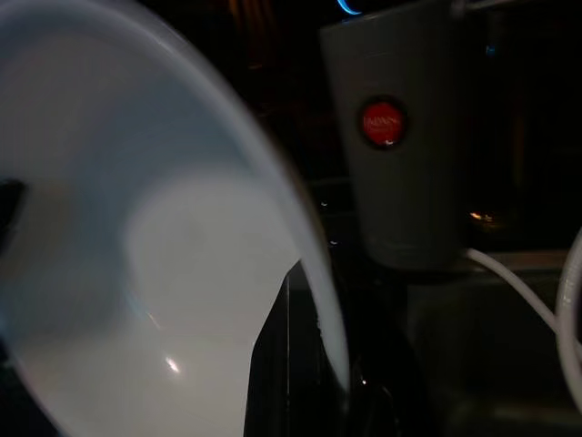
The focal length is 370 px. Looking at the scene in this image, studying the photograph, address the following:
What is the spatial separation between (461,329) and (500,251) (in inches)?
3.54

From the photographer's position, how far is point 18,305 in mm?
139

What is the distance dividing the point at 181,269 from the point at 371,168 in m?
0.267

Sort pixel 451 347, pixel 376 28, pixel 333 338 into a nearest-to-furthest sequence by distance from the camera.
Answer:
pixel 333 338 → pixel 376 28 → pixel 451 347

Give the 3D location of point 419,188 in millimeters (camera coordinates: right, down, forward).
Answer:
(124, -24, 350)

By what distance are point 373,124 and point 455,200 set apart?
11.6 cm

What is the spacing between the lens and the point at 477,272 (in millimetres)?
375

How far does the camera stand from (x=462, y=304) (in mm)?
379

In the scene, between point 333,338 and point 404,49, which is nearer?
point 333,338

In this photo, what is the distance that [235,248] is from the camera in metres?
0.111

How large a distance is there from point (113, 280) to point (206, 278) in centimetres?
4.4

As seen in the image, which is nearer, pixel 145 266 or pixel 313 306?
pixel 313 306

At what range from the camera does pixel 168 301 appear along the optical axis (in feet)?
0.435

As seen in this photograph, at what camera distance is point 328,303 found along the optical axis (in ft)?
0.227

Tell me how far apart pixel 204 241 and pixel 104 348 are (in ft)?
0.213

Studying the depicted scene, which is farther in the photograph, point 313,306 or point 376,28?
point 376,28

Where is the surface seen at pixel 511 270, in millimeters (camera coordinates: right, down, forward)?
(221, 56, 365)

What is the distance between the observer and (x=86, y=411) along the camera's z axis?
0.134 meters

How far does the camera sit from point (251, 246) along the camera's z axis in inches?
4.22

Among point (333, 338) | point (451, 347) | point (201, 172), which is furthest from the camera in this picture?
point (451, 347)

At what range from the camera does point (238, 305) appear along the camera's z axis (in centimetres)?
11.8

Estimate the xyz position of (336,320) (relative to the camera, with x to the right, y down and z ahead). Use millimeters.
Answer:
(9, 19, 68)
